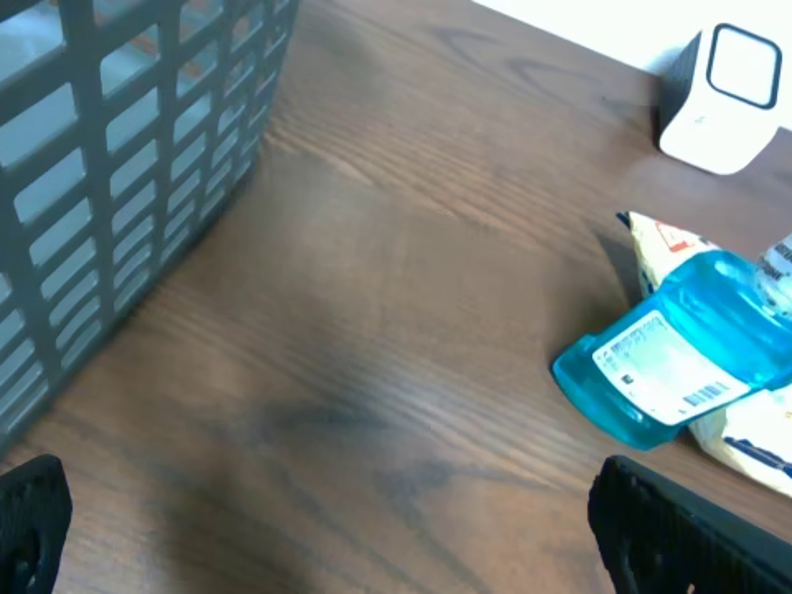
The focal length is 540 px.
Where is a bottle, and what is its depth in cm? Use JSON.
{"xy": [726, 337], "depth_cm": 25.6}
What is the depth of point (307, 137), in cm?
42.0
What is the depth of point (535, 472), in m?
0.320
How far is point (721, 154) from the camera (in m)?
0.499
